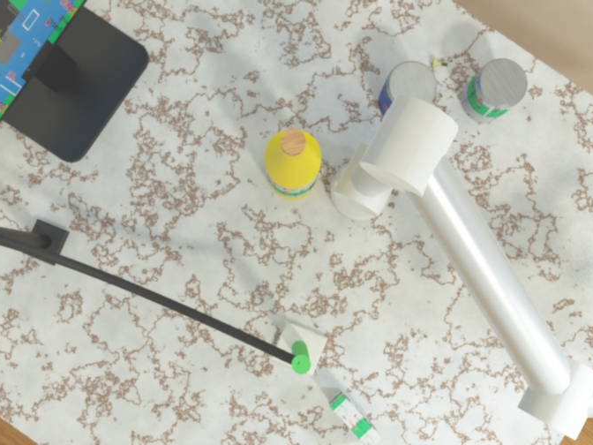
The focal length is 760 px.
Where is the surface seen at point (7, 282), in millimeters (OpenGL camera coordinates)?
(-446, -92, -1172)

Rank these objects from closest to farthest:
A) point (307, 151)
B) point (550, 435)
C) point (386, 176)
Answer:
point (386, 176), point (307, 151), point (550, 435)

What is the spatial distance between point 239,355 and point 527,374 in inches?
18.94

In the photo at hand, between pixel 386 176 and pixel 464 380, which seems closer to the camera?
pixel 386 176

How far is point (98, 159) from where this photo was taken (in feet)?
3.90

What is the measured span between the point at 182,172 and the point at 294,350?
0.34 metres

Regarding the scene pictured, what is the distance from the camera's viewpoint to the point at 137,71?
1.19 meters

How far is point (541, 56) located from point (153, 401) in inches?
48.24

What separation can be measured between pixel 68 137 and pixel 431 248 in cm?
59.1

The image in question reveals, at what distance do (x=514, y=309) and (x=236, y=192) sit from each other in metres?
0.53

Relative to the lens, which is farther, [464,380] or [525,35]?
[525,35]

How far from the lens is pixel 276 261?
117.7 centimetres

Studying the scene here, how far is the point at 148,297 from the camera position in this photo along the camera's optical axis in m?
1.01

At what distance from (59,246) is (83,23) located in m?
0.35

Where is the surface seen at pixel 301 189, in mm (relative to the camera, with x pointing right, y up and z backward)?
(7, 46, -1057)

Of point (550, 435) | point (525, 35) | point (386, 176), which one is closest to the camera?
point (386, 176)

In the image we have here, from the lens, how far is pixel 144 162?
1.19 metres

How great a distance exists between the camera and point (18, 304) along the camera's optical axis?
1169 mm

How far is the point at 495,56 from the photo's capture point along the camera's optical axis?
3.950 feet

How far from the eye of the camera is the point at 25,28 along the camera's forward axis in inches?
37.84

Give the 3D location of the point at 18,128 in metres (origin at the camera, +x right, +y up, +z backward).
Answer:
(-0.433, 0.146, -1.180)

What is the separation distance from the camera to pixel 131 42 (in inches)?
46.92
